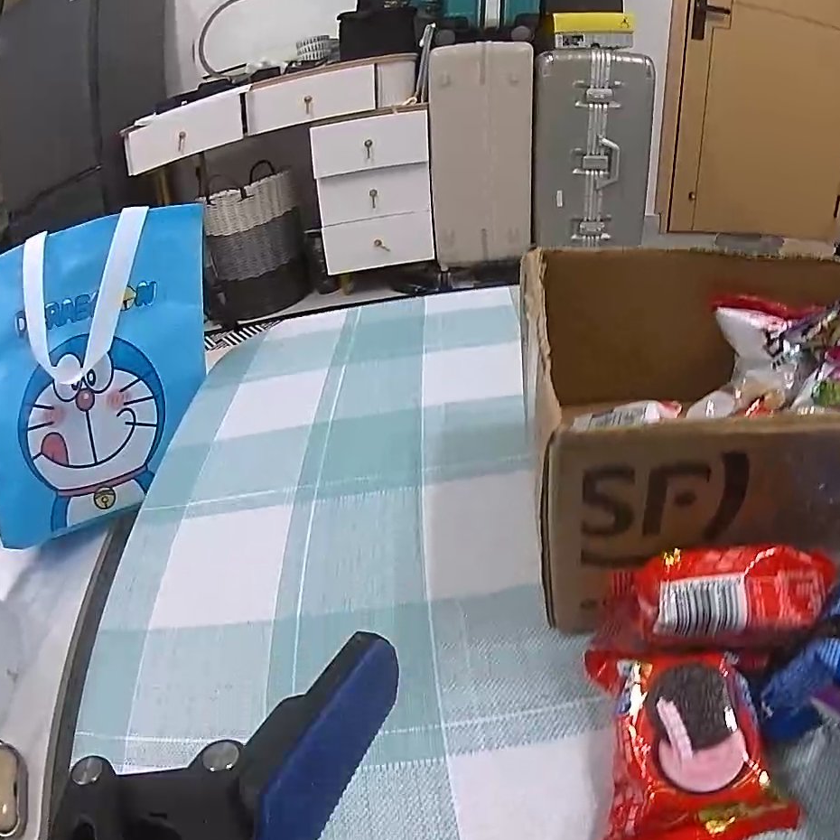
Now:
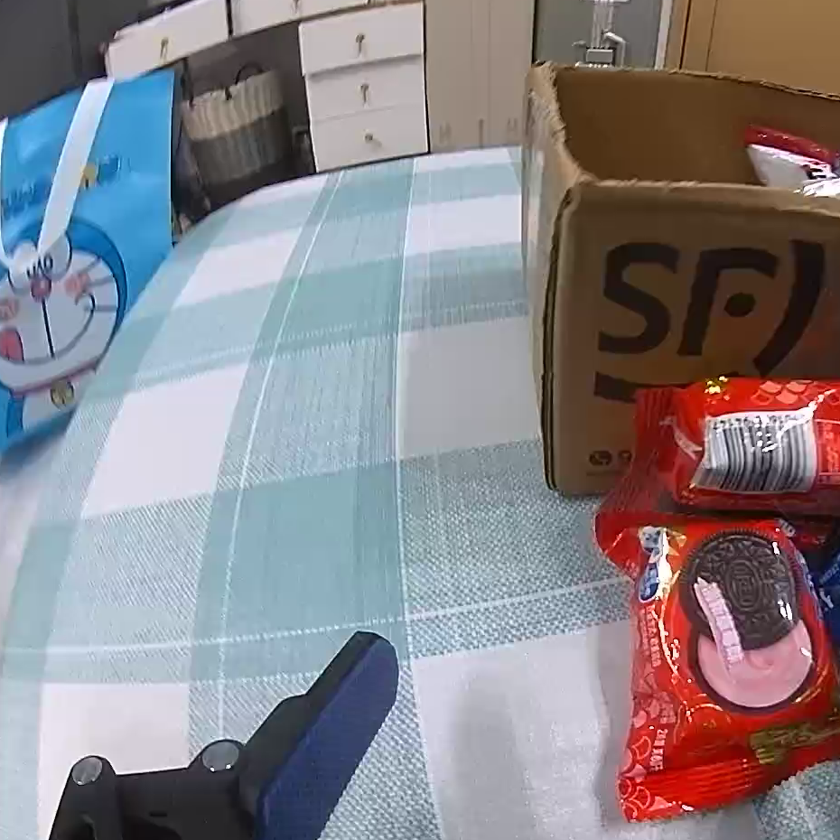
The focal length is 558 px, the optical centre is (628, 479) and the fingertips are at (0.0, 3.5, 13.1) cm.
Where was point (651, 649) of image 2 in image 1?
[625, 750]
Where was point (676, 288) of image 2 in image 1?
[635, 493]
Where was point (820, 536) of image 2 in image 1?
[762, 660]
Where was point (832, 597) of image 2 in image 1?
[771, 707]
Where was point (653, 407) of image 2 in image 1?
[621, 579]
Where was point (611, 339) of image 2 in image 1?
[590, 528]
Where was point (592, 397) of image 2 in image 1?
[580, 566]
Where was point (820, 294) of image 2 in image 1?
[748, 485]
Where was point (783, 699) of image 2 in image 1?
[723, 785]
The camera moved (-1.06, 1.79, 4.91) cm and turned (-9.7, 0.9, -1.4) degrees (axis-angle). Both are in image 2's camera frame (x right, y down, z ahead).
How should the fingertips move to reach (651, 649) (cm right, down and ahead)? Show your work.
In image 1: (625, 750)
Lens distortion: large, but it has little effect on this depth
Without the rotation = (625, 750) rotated by (9.7, -0.9, 1.4) degrees = (612, 641)
Parallax in x = 612 - 651 = -39 px
Pixels from centre = 612 - 628 = -16 px
Depth = (focal length * move right - pixels from centre * move ahead) / parallax = (558 * (-1.06) - (-16) * 4.91) / (-39) = (-591.48 - (-78.56)) / (-39) = -512.92 / (-39) = 13.2 cm
Right of the camera = (x - centre x) * depth / focal length = (651 - 628) * 13.2 / 558 = 0.5 cm
Down from the camera = (y - centre y) * depth / focal length = (649 - 479) * 13.2 / 558 = 4.0 cm
From the fingertips = (right, down, depth) - fingertips = (0.5, 4.0, 13.2) - (0.0, 3.5, 13.1) = (0.5, 0.5, 0.1) cm
Between the fingers? yes
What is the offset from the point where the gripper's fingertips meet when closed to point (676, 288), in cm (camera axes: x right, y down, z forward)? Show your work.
In image 1: (635, 493)
Lens distortion: small
Without the rotation = (635, 493) rotated by (9.7, -0.9, 1.4) degrees = (627, 398)
Parallax in y = 398 - 288 = 110 px
Pixels from centre = 398 - 479 = -81 px
Depth = (focal length * move down - pixels from centre * move ahead) / parallax = (558 * 1.79 - (-81) * 4.91) / 110 = (998.82 - (-397.71)) / 110 = 1396.53 / 110 = 12.7 cm
Right of the camera: about 1.1 cm
Down from the camera: about -4.5 cm
From the fingertips = (right, down, depth) - fingertips = (1.1, -4.5, 12.7) - (0.0, 3.5, 13.1) = (1.1, -8.0, -0.4) cm
Between the fingers? no
